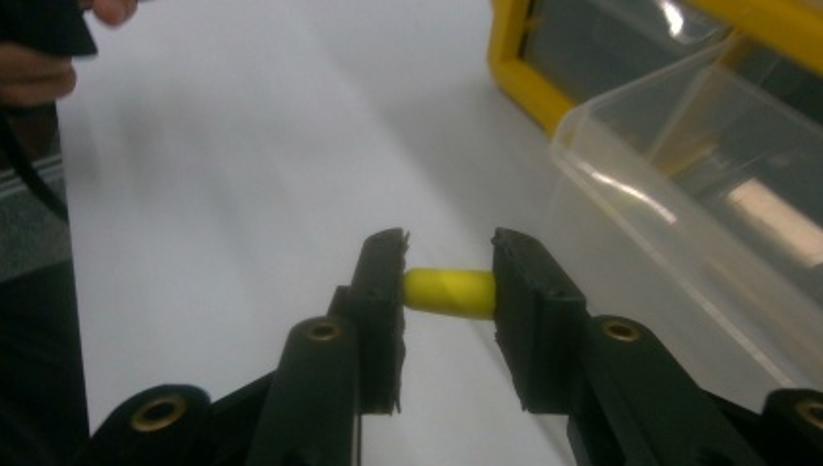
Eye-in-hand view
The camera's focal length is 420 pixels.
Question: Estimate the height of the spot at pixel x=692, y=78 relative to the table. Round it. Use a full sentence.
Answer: Relative to the table, the height of the spot at pixel x=692, y=78 is 9 centimeters.

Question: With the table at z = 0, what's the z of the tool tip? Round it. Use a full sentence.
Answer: The fingertips are 10 centimeters off the table.

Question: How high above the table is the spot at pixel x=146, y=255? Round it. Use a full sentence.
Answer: The spot at pixel x=146, y=255 is 0 centimeters above the table.

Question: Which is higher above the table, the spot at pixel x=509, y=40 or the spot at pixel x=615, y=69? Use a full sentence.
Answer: Of the spot at pixel x=509, y=40 and the spot at pixel x=615, y=69, the spot at pixel x=615, y=69 is higher.

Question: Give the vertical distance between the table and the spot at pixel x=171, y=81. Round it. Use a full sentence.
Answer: Relative to the table, the height of the spot at pixel x=171, y=81 is 0 centimeters.

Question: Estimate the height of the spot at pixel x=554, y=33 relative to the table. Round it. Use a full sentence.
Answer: Relative to the table, the height of the spot at pixel x=554, y=33 is 5 centimeters.

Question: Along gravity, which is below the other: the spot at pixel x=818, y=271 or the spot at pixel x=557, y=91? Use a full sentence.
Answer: Of the spot at pixel x=818, y=271 and the spot at pixel x=557, y=91, the spot at pixel x=557, y=91 is lower.

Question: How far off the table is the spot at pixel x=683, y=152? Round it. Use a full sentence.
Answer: Measured up from the table, the spot at pixel x=683, y=152 is at 6 centimeters.

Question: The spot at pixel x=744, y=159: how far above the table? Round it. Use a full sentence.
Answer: The spot at pixel x=744, y=159 is 8 centimeters above the table.

